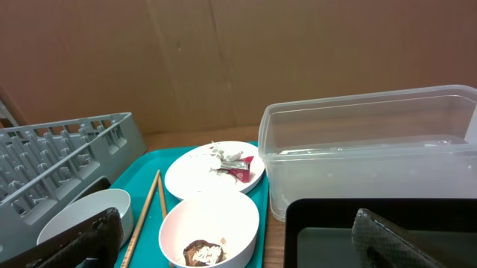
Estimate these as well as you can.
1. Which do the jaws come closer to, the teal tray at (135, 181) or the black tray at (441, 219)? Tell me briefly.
The black tray is nearer.
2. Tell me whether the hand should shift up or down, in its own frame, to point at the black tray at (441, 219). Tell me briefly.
Go down.
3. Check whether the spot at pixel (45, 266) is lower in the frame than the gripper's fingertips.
Yes.
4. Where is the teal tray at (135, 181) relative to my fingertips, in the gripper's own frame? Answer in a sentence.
Move 0.207 m to the left, 0.220 m down and 0.329 m forward.
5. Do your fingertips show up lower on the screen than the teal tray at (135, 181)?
Yes.
